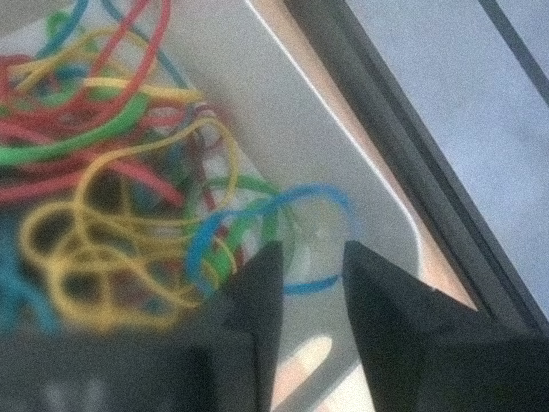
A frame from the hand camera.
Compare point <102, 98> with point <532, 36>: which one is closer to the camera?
point <102, 98>
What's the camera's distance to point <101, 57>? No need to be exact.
around 173 mm
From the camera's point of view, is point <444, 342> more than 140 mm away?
no
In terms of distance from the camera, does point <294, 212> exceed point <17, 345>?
yes
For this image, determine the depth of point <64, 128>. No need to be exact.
around 138 mm
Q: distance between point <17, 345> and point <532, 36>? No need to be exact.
around 1509 mm
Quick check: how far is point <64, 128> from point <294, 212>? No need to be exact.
around 103 mm
